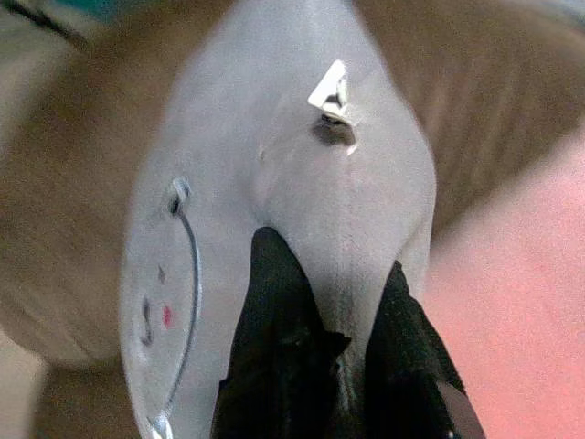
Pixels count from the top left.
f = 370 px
[INFO] sensor-to-surface at (291, 259) distance: 67 mm.
[INFO] the surface at (455, 67) camera range: 424 mm.
[INFO] 3D dist the surface at (330, 228) to the surface at (352, 156): 20 mm.
[INFO] the surface at (344, 164) depth value: 77 mm.
[INFO] line length the surface at (291, 259) to the surface at (405, 293): 21 mm.
[INFO] the surface at (405, 293) depth value: 64 mm.
[INFO] the surface at (330, 228) z-depth: 69 mm.
